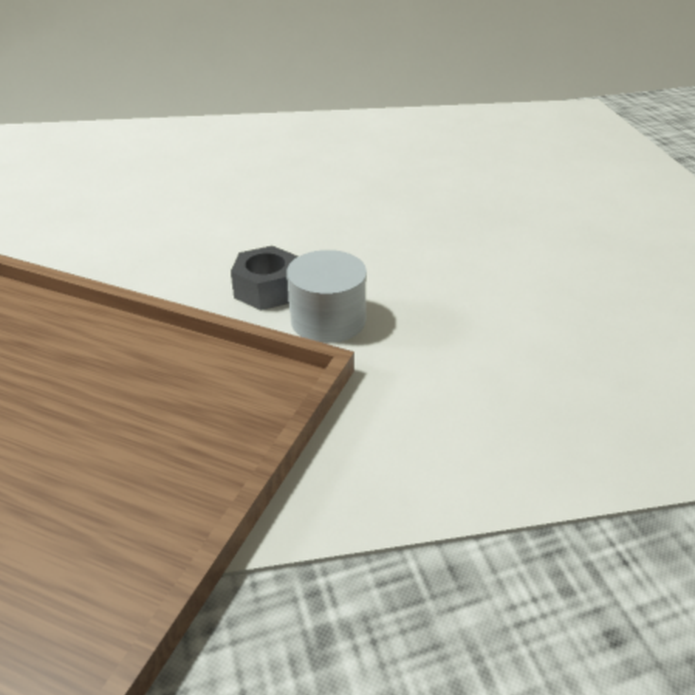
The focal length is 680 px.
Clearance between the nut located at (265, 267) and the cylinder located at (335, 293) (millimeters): 4
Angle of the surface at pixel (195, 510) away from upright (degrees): 90
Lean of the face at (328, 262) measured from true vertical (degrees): 90
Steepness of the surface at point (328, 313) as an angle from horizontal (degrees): 90
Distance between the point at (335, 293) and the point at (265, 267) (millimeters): 69
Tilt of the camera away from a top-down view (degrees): 50
